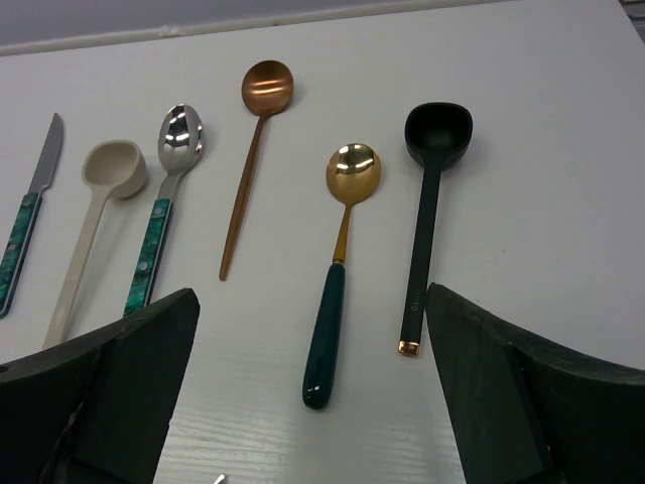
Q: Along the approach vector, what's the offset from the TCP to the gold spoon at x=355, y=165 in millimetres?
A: 144 millimetres
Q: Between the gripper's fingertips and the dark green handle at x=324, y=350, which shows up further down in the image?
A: The dark green handle at x=324, y=350
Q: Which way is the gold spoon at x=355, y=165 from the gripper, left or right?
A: Right
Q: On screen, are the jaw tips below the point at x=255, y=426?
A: No
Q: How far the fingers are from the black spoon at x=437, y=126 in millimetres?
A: 198 millimetres
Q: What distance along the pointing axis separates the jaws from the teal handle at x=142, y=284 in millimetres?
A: 68 millimetres
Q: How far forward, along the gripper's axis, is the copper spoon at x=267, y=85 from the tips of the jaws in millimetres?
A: 253 millimetres
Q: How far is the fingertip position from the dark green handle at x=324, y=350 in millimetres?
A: 76 millimetres
